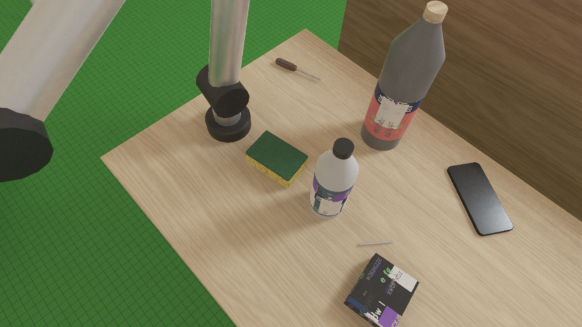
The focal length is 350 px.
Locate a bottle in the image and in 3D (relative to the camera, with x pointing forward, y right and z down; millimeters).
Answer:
[405, 79], at (559, 185, -136)

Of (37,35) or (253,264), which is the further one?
(253,264)

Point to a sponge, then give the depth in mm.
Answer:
(277,159), 673 mm

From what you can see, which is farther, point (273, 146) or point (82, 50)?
point (273, 146)

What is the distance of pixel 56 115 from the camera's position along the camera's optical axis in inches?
64.64

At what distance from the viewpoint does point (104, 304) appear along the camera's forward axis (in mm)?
1231

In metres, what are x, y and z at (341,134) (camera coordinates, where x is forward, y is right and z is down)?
(0.754, 0.111, -0.063)

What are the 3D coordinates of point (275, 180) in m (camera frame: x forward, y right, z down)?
(0.687, -0.030, 0.034)

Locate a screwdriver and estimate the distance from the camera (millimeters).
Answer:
[291, 67], 832 millimeters

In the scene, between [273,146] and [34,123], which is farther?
[273,146]

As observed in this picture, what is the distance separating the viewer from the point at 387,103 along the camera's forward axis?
2.033 feet

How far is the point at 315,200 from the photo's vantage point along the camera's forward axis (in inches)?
24.12

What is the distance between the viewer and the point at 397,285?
566 millimetres

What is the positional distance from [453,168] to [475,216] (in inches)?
4.19

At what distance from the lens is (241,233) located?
24.95 inches

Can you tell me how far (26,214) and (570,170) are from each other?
1.826 meters

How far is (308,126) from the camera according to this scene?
0.762 m

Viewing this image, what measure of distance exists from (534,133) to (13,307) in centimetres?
170.8

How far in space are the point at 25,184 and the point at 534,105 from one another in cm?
181.4

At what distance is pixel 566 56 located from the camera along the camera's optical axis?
68.5cm

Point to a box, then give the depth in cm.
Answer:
(381, 292), 55.9 cm
